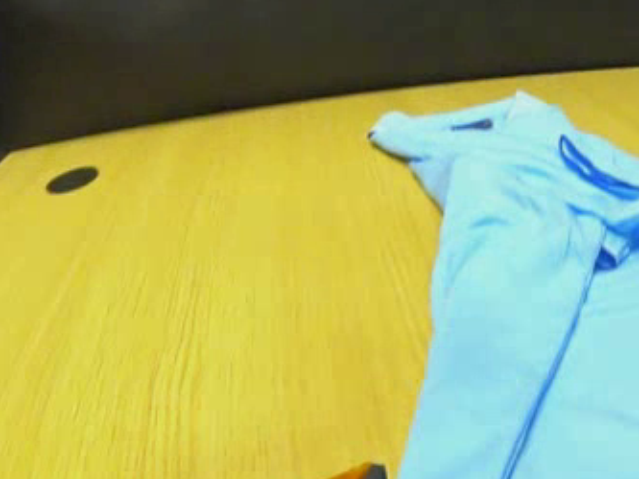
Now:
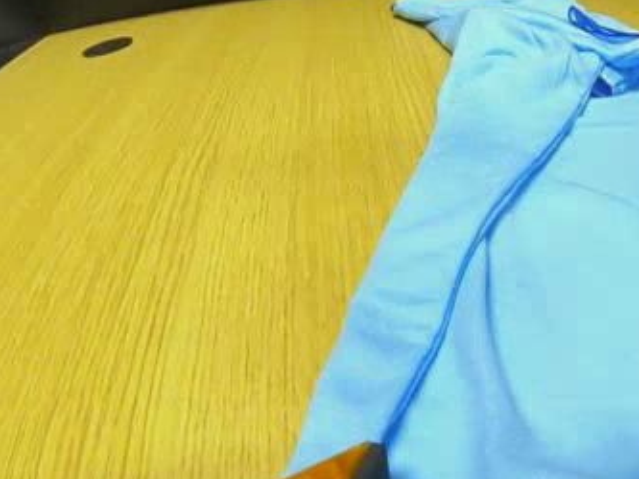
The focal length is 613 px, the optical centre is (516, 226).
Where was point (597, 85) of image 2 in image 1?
[601, 258]
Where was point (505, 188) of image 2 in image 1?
[516, 418]
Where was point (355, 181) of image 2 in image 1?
[354, 401]
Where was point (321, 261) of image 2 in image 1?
out of view
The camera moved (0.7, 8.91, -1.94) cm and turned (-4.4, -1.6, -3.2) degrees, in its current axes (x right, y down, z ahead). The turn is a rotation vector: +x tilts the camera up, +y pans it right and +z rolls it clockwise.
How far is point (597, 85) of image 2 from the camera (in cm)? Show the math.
In image 1: (601, 258)
Lens distortion: too large to triangulate
Depth ≈ 35.4 cm
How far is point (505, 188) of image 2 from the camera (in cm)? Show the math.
In image 1: (516, 418)
Lens distortion: too large to triangulate
Depth ≈ 26.5 cm
